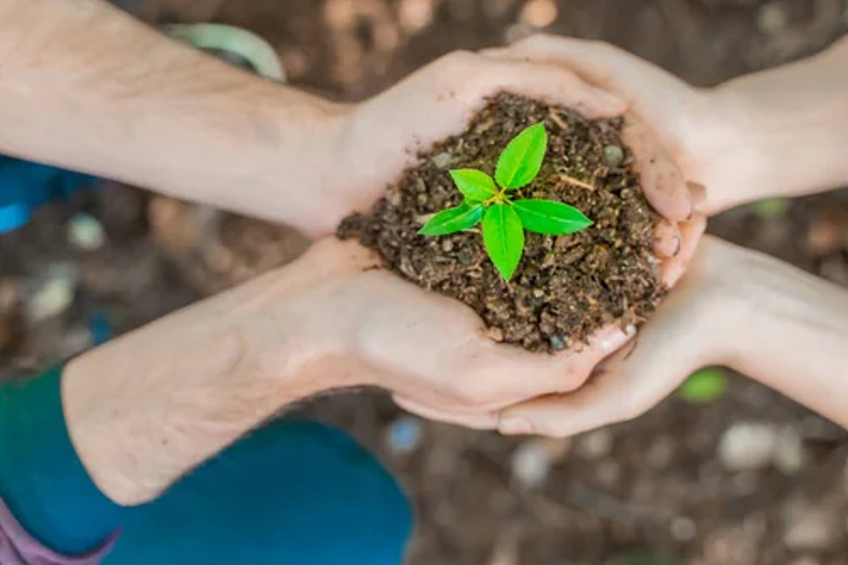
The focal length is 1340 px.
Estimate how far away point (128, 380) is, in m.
0.709
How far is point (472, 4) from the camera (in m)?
0.980
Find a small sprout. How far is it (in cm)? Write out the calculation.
Location: (504, 206)
Endpoints: (424, 234), (545, 156)
Size in pixels = √((545 - 424)² + (234 - 156)²) = 144 px
Physical size ≈ 6.6 cm
Depth = focal length × physical size / size in pixels = 1340 × 6.6 / 144 = 61.4 cm
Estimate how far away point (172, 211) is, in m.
0.956
